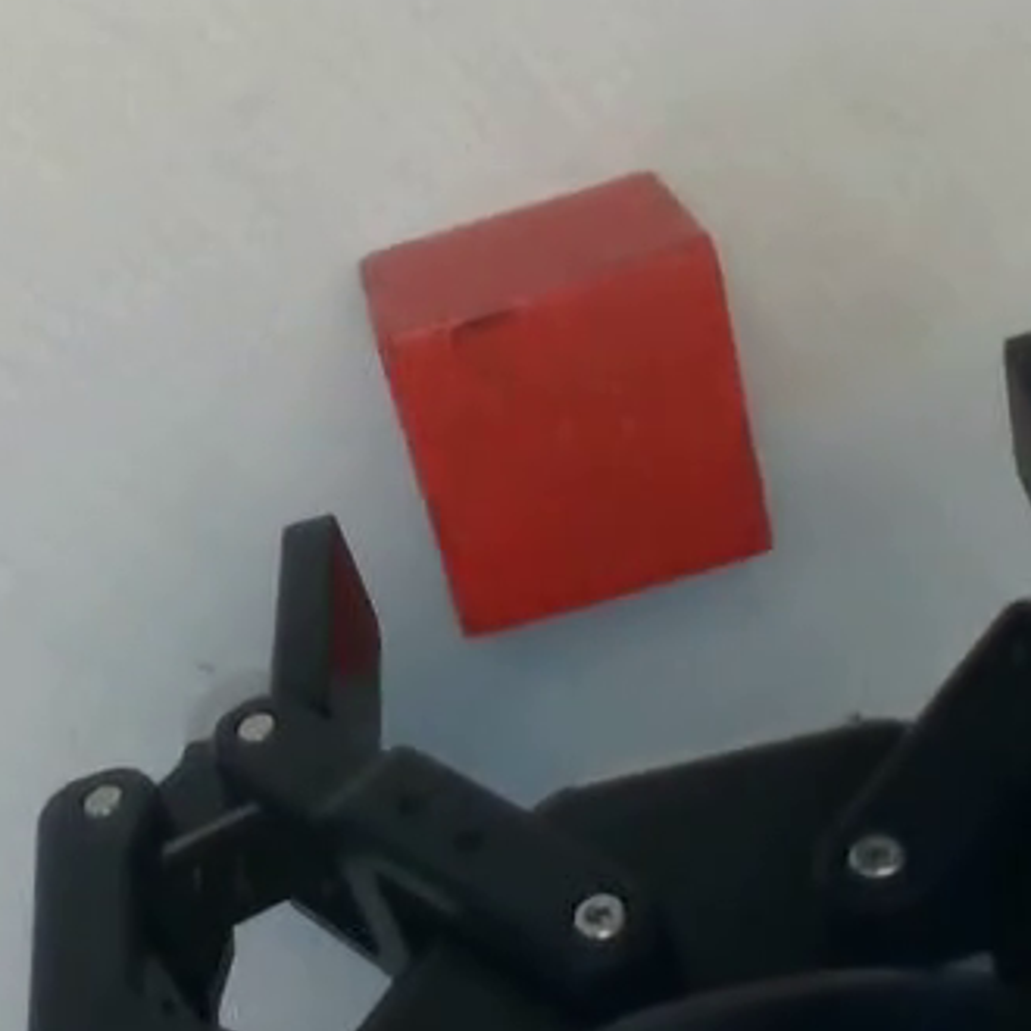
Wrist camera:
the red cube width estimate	4.9 centimeters
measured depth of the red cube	27.5 centimeters
